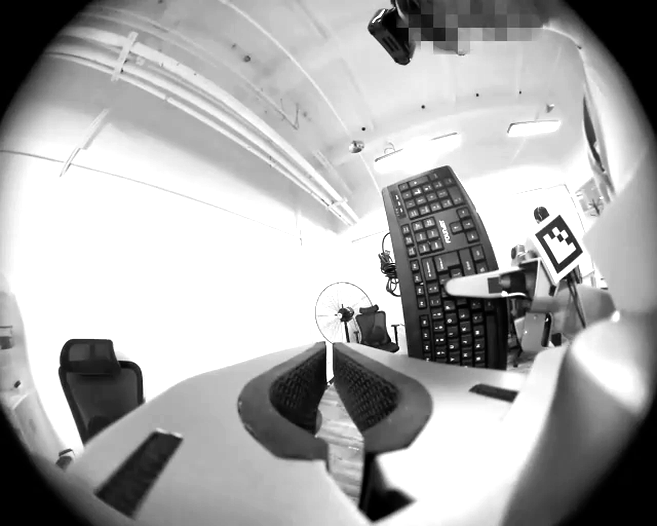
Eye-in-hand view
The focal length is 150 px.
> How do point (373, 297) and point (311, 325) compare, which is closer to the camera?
Point (311, 325).
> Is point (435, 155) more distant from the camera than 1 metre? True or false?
True.
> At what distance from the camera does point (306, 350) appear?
Approximately 0.09 metres.
